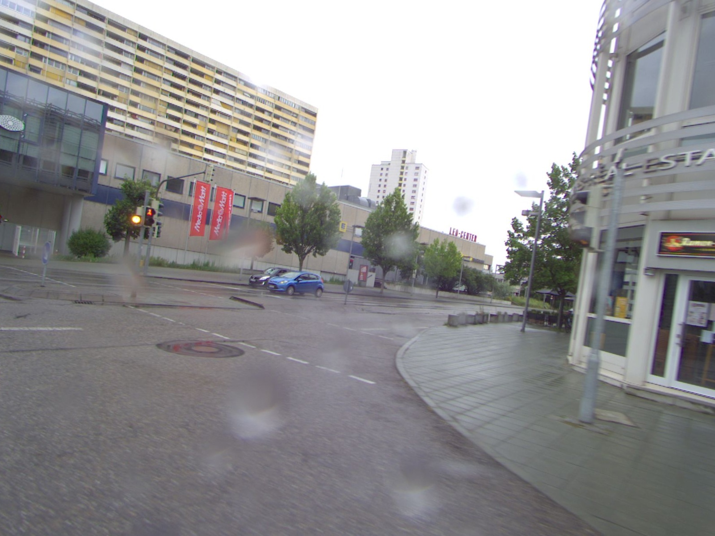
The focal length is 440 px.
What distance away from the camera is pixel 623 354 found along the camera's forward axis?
915 centimetres

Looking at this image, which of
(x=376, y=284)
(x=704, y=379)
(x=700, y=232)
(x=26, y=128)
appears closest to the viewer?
(x=700, y=232)

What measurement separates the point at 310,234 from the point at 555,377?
3165 cm

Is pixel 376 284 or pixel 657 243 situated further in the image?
pixel 376 284

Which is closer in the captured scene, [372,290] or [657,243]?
[657,243]

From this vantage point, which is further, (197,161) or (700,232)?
(197,161)

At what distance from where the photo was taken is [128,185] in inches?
1473

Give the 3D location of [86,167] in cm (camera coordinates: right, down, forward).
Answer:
(-2099, -750, 3411)

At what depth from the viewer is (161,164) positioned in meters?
44.6

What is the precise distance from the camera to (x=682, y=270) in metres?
8.41

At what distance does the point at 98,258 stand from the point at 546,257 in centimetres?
3085

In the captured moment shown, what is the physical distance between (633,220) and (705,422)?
4.24 meters

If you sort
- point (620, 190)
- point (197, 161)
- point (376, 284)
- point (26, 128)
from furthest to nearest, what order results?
point (376, 284) → point (197, 161) → point (26, 128) → point (620, 190)

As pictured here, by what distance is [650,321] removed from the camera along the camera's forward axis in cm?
863

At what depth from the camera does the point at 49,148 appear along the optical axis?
37.0 meters

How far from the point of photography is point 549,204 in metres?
24.2

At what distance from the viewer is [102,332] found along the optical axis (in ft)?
25.4

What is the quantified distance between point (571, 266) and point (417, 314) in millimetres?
8710

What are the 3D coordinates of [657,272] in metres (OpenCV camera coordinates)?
(5.81, 0.09, 8.62)

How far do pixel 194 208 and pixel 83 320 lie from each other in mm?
34089

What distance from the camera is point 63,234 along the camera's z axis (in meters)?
38.8

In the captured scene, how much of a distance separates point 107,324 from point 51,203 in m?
37.9

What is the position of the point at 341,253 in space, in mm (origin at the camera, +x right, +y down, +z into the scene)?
(-2303, -1864, 61382)
